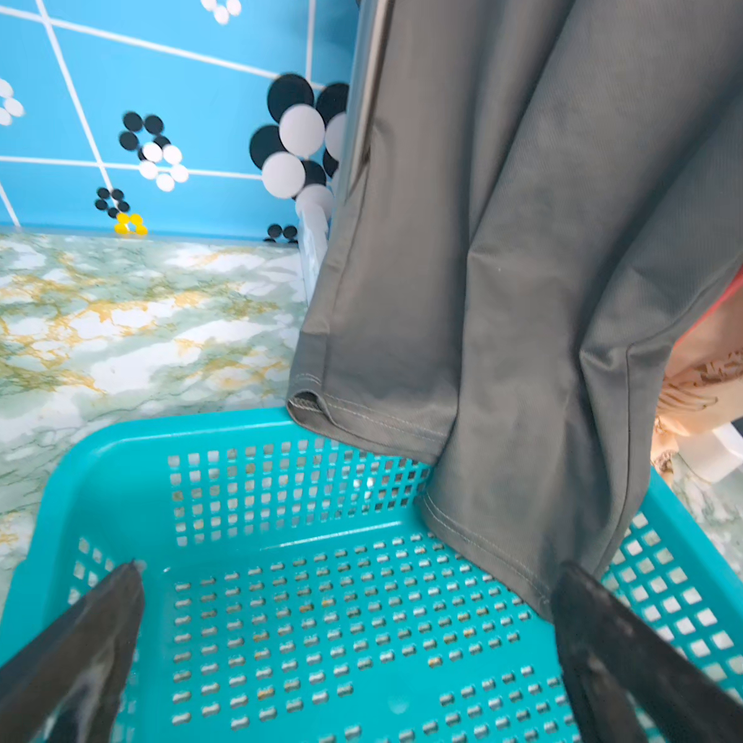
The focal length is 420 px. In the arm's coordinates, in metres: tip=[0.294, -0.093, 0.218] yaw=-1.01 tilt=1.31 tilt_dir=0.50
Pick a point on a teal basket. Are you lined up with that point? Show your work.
Teal basket: pixel (325, 628)
Spot straight below the gripper: (264, 735)
Offset right in the picture ≈ 0.032 m
Offset up in the picture ≈ 0.049 m
Picture right, in the arm's axes = (cos(yaw), sin(yaw)) = (cos(-1.01), sin(-1.01)) = (0.532, -0.847)
Picture up, in the arm's axes = (-sin(yaw), cos(yaw)) = (0.847, 0.532)
Move = offset right × picture right + offset up × picture up = 0.032 × (0.532, -0.847) + 0.049 × (0.847, 0.532) = (0.059, -0.001) m
Target = tip + move = (0.294, -0.093) + (0.059, -0.001) = (0.353, -0.094) m
Length of the move = √(0.059² + (-0.001)²) = 0.059 m
Lined up (within 0.02 m)? 0.059 ≥ 0.02, so no
